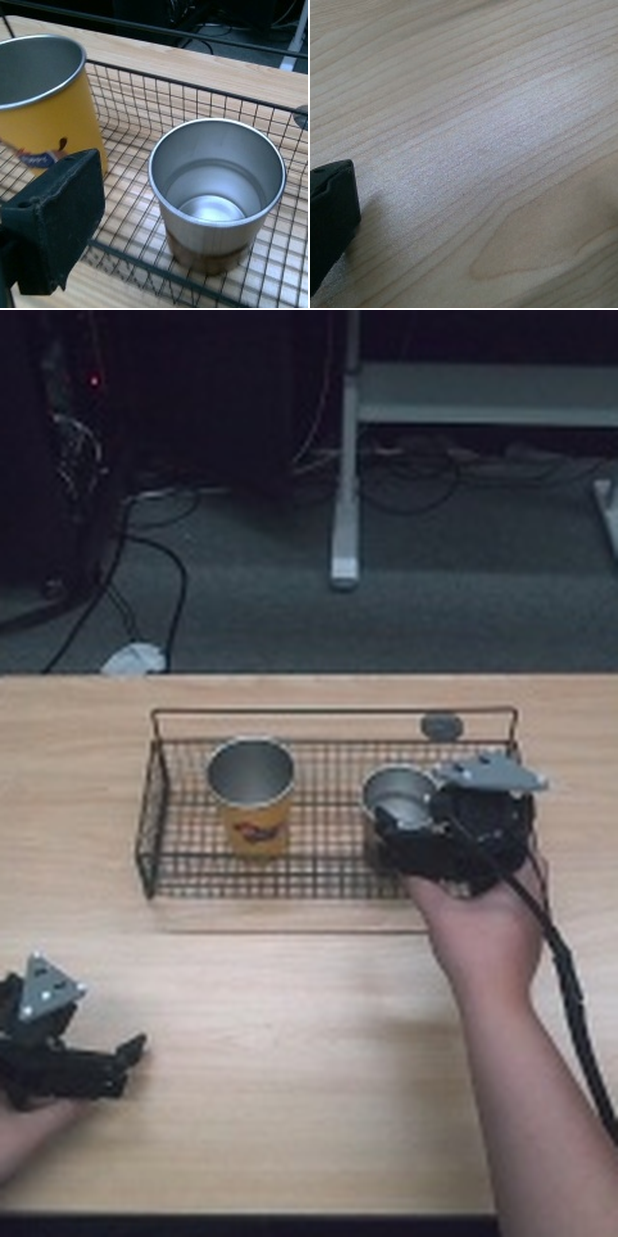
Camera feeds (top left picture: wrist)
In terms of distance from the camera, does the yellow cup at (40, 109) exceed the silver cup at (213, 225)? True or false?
true
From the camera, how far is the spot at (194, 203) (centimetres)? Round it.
approx. 24 cm
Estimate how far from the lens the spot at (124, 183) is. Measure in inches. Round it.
approx. 10 in
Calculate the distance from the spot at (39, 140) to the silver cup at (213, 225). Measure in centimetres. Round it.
approx. 13 cm
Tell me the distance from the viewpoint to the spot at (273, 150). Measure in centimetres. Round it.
approx. 16 cm
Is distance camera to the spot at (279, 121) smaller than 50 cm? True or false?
true
